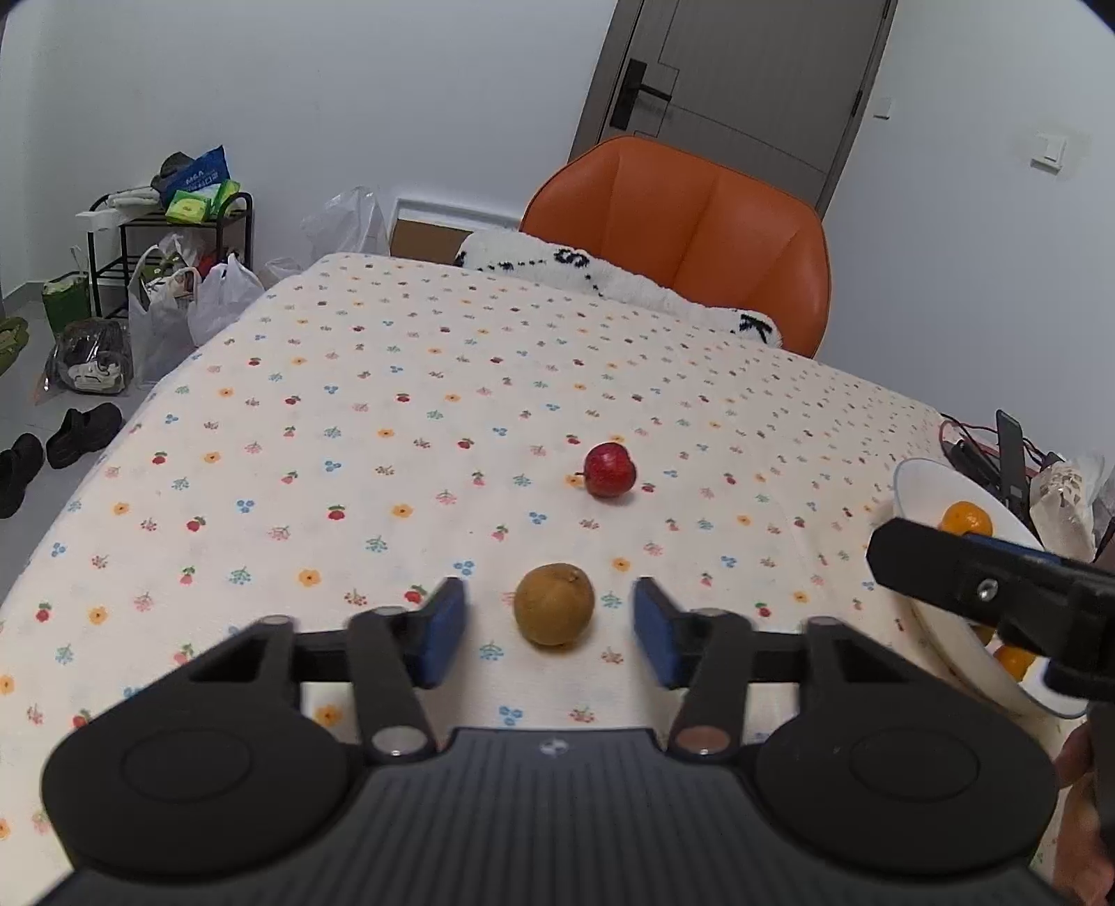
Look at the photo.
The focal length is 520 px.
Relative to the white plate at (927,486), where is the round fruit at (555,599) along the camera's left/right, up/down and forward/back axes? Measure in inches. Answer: 10 left, 1 down, 5 back
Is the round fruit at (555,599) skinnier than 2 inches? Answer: yes
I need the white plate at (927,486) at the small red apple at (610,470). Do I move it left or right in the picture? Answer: left
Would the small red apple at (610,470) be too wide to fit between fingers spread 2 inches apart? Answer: no
